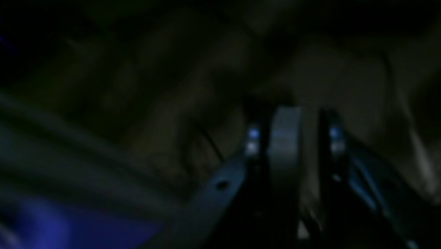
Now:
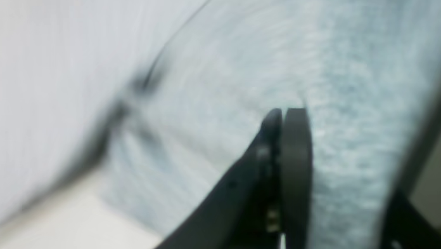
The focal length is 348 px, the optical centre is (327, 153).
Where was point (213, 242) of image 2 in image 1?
on the gripper
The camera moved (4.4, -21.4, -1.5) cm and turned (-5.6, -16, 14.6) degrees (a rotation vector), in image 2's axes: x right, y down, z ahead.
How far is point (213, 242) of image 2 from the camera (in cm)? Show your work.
Match in image 1: it moves with the camera, so can't triangulate
Depth: about 6.5 cm
